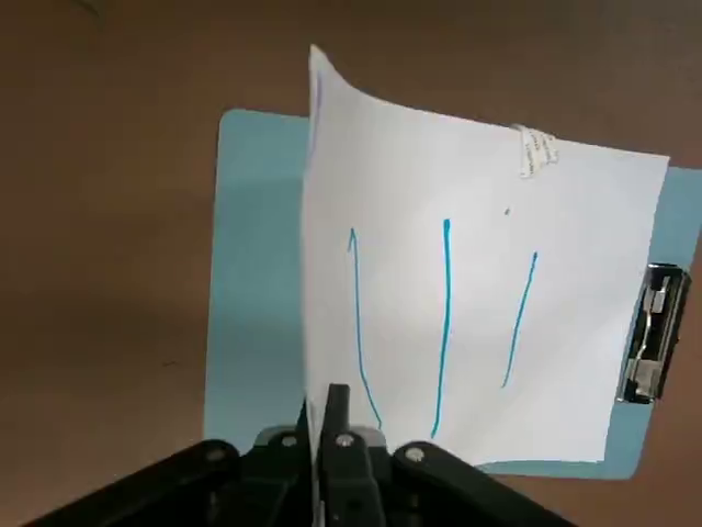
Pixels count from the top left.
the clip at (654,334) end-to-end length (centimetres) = 9.9
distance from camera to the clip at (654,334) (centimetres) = 28.7
